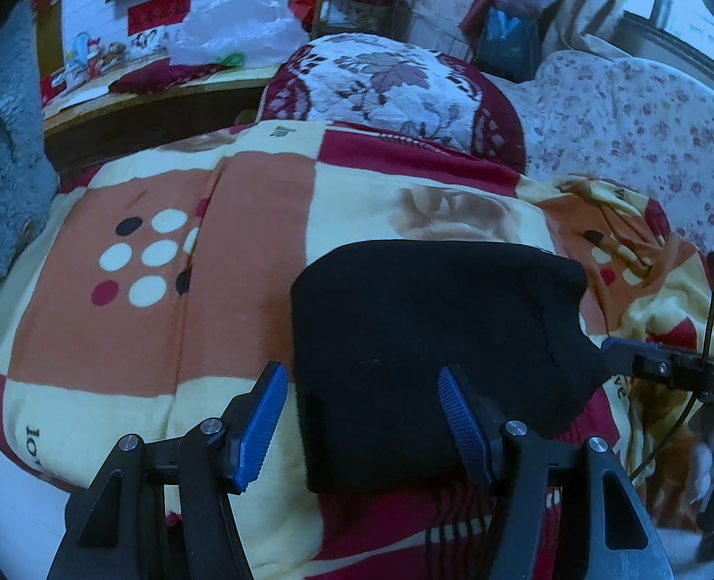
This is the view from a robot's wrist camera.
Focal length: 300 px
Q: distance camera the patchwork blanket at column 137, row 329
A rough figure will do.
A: 180 millimetres
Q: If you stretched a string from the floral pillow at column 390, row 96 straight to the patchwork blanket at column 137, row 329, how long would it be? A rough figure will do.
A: 498 millimetres
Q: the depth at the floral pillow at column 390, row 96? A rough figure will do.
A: 437 millimetres
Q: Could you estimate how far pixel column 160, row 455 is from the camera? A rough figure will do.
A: 62 millimetres
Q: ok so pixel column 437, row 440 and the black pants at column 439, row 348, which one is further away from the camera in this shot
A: the black pants at column 439, row 348
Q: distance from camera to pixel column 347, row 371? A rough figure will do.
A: 148 millimetres
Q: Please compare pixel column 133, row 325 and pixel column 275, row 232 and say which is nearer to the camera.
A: pixel column 133, row 325
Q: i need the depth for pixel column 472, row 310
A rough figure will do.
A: 170 millimetres
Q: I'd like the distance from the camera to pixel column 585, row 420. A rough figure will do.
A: 192 millimetres
